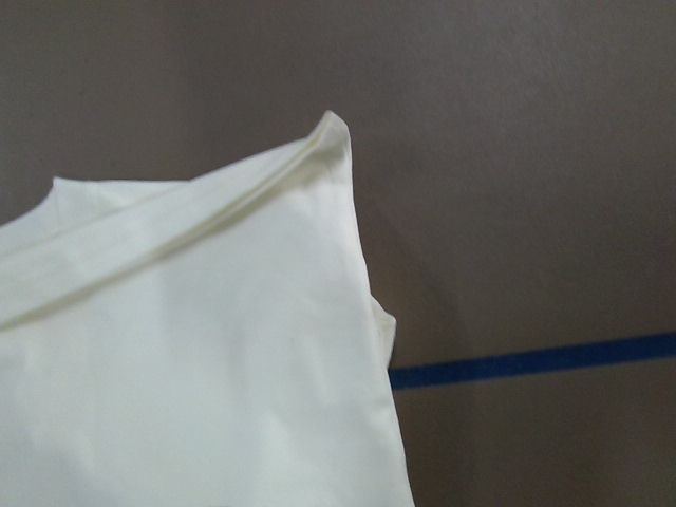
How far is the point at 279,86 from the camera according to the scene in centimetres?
25.4

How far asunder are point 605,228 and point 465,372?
0.285 feet

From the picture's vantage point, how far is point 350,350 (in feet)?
0.73

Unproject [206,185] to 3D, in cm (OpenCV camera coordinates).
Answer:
(-6.7, -3.4, 24.8)

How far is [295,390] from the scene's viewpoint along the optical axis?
8.95 inches

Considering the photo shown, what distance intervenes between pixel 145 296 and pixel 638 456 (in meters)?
0.24

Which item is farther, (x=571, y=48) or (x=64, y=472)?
(x=64, y=472)

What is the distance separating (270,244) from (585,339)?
0.483 ft

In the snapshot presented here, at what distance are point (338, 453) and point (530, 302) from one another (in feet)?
0.36

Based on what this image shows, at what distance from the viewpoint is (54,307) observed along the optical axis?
0.868ft

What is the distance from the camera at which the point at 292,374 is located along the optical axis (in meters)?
0.23

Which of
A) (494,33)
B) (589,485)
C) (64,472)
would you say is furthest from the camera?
(64,472)

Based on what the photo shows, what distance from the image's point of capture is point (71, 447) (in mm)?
253

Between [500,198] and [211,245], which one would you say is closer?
[500,198]

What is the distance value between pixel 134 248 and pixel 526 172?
0.644 ft

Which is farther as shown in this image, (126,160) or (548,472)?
(126,160)

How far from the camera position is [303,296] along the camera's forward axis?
231mm

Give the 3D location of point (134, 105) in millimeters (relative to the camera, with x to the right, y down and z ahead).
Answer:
(-115, -83, 275)

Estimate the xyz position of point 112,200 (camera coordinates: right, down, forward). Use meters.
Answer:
(-0.123, -0.028, 0.265)

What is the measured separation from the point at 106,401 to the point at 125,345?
0.03 meters

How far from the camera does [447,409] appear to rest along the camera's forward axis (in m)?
0.22

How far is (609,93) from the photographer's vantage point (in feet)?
0.70

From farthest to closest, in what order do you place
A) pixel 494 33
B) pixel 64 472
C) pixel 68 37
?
pixel 68 37, pixel 64 472, pixel 494 33
